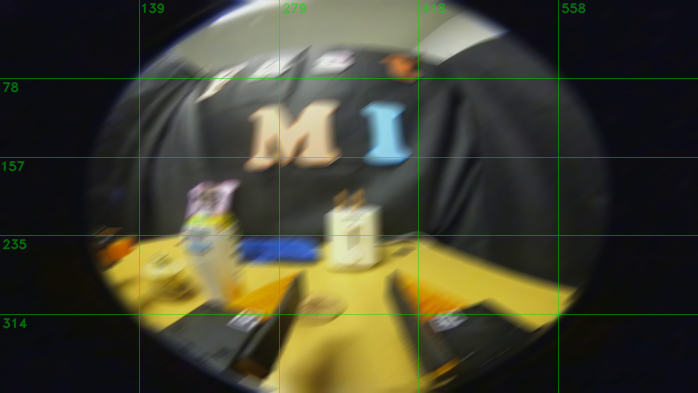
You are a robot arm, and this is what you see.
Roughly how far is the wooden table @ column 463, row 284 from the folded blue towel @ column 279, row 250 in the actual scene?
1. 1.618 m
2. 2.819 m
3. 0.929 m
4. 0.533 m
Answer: 4
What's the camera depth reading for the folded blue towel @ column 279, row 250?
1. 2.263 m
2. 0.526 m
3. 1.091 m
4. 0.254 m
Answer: 2
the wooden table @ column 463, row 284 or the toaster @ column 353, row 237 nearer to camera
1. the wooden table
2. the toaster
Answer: 1
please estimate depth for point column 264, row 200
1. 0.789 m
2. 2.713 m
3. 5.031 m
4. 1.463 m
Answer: 1
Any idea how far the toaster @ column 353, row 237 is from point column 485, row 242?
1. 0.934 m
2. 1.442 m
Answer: 1
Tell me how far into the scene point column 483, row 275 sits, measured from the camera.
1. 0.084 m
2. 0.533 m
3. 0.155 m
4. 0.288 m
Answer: 4
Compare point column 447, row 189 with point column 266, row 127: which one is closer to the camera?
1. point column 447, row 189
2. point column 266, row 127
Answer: 2
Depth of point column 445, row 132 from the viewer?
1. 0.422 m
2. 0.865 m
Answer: 2
